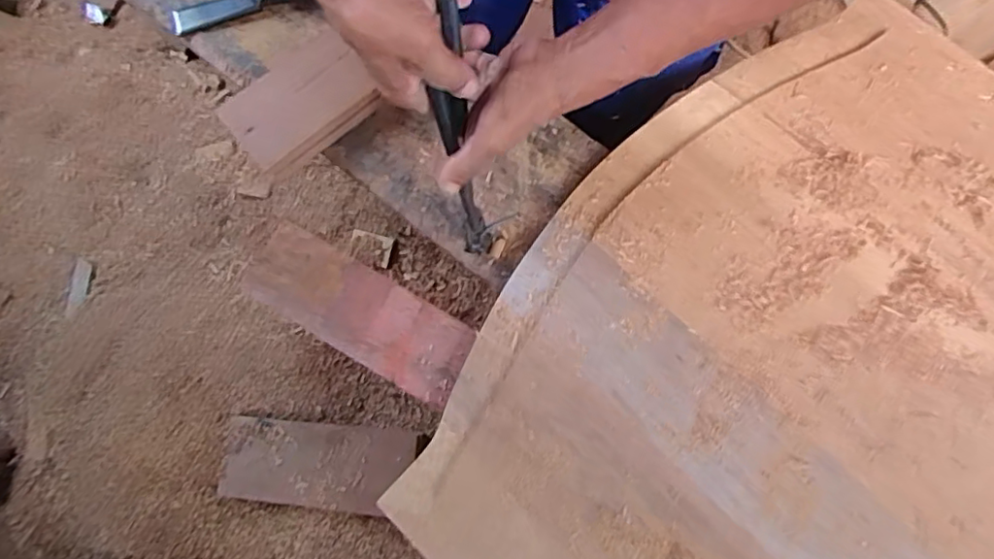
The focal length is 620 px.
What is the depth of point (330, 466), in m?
0.643
